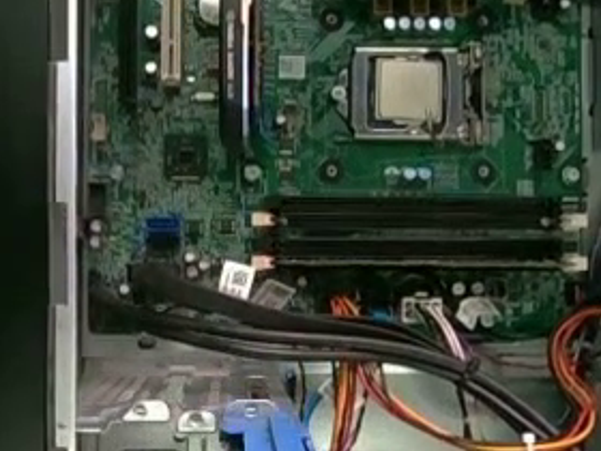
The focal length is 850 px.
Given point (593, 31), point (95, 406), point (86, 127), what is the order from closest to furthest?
point (95, 406) → point (86, 127) → point (593, 31)

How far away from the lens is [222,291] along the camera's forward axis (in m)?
0.34

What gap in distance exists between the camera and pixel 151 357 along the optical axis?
412 millimetres

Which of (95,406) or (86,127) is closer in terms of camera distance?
(95,406)

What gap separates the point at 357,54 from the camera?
41.7 centimetres

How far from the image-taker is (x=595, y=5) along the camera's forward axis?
44.0 centimetres

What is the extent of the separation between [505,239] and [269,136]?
0.406 ft

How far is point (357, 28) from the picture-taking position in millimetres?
423

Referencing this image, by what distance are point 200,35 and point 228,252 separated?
0.11 m

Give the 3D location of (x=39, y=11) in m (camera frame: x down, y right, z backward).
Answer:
(-0.065, -0.080, -0.257)

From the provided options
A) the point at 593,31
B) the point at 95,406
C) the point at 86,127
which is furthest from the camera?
the point at 593,31

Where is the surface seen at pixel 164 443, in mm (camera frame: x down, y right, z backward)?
(110, -69, -419)

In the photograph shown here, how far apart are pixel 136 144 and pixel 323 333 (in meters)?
0.14

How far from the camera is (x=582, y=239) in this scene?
421 mm

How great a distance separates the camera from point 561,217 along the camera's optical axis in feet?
1.35

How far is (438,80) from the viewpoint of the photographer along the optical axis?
0.42 metres

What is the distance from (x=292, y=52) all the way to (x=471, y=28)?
0.09 m

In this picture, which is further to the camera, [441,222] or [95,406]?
[441,222]

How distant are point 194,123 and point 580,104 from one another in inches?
7.52

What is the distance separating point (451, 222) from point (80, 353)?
0.625 ft

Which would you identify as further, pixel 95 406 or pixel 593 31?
pixel 593 31

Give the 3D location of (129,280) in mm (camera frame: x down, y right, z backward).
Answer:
(26, -80, -392)

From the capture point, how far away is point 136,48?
0.41 meters
